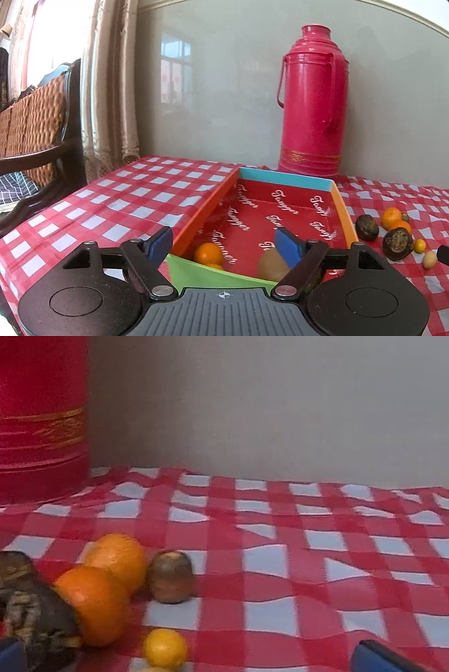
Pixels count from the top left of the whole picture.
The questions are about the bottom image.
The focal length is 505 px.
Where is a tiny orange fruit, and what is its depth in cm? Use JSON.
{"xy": [166, 649], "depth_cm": 22.3}
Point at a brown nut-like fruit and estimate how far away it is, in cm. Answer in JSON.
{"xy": [171, 577], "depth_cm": 28.3}
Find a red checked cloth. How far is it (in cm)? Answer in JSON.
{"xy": [439, 607], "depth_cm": 29.0}
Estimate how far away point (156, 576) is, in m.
0.283
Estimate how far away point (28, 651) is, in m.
0.201
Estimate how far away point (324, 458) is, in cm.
52.7
